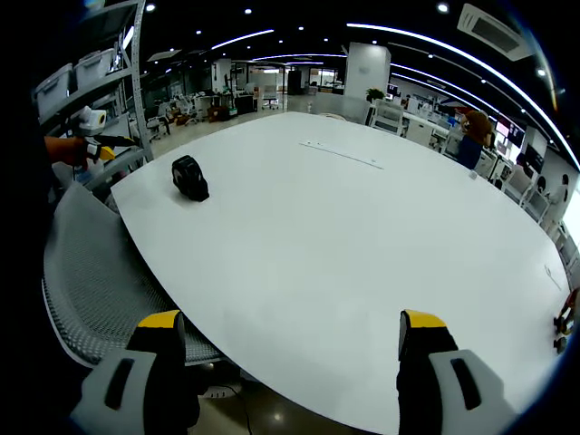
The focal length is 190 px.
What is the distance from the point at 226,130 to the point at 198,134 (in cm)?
323.3

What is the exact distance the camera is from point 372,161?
550 millimetres

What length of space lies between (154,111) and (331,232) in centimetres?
583.5

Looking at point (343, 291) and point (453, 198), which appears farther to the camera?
point (453, 198)

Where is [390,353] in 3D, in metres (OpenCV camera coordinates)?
(0.117, 0.154, 0.167)

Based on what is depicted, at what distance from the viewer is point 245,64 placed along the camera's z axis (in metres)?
4.223

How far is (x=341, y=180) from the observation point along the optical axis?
44.2 centimetres

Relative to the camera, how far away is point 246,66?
14.033 feet

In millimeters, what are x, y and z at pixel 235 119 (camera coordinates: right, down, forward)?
(-1385, -2575, 4028)

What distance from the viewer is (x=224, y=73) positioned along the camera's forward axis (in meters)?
4.160

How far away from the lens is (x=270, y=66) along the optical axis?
4605 mm

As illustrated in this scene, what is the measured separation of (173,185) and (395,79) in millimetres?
6660

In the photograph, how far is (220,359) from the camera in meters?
0.165

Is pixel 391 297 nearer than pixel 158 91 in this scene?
Yes

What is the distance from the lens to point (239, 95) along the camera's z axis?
4165 millimetres

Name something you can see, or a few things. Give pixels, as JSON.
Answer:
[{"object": "grey mesh chair", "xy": [91, 262]}]

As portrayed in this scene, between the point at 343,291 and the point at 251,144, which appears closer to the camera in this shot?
the point at 343,291

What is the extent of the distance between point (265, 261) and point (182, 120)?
5.367 meters
